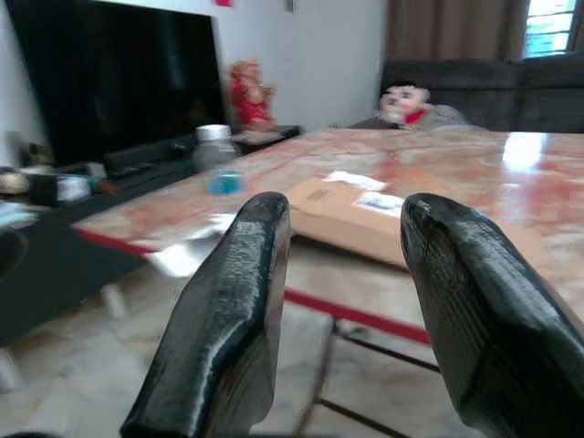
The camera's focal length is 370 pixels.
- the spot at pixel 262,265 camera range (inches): 2.4
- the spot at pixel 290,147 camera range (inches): 37.6
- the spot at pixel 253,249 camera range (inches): 2.5
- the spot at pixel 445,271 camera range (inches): 2.8
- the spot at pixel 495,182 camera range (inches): 22.8
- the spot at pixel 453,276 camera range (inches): 2.7
